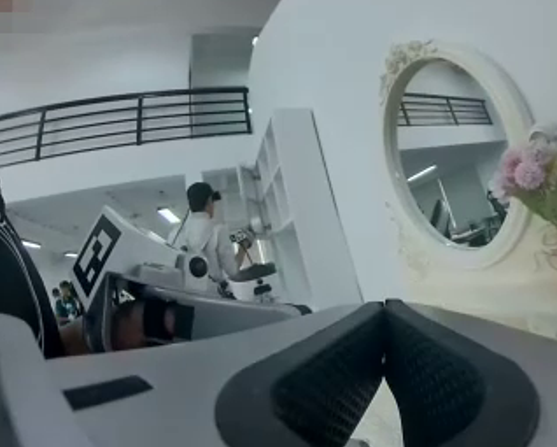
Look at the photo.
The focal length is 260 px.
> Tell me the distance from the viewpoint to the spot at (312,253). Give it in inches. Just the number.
54.1
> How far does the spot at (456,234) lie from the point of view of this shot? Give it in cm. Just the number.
65.5
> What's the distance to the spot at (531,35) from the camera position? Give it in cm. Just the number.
28.0
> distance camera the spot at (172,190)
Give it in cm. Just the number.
394.0
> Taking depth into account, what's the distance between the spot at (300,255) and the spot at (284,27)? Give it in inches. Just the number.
67.8
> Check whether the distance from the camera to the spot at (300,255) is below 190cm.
yep
